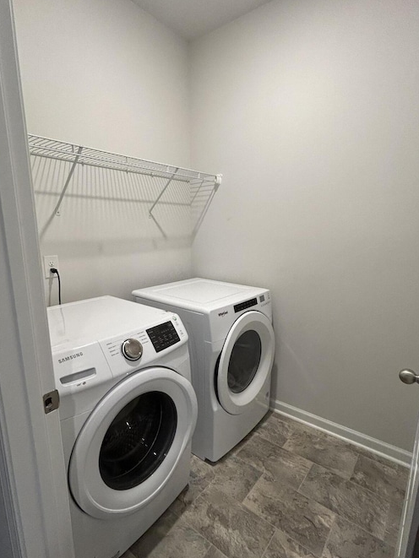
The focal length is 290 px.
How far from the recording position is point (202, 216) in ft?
7.42

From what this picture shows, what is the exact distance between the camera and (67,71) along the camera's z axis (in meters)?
1.53

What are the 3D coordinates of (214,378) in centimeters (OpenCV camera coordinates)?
(3, 52, 152)

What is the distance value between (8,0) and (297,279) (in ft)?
5.56

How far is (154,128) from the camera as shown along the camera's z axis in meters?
1.98

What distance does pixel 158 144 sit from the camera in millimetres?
2019

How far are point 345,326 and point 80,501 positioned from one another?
154 cm

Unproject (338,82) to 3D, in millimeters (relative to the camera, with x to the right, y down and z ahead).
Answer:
(681, -1039, 1597)

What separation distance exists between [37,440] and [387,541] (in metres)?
1.49

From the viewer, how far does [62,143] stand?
4.48ft

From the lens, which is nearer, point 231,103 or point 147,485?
point 147,485

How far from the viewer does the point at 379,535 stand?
1250 millimetres

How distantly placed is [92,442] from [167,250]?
1.47 meters

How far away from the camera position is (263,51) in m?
1.80

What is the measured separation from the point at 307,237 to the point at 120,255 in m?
1.17

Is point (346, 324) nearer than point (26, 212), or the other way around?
point (26, 212)

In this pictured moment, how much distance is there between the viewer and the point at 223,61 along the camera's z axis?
1.98m

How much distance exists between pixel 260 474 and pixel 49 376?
1.38m

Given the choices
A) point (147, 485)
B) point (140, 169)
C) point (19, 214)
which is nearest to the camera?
point (19, 214)

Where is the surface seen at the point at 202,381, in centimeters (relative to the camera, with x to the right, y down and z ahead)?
(-4, 54, 152)

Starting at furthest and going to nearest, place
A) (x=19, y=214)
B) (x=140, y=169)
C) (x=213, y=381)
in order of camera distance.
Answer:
(x=140, y=169) > (x=213, y=381) > (x=19, y=214)

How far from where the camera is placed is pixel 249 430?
184 cm

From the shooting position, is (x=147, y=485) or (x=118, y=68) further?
(x=118, y=68)
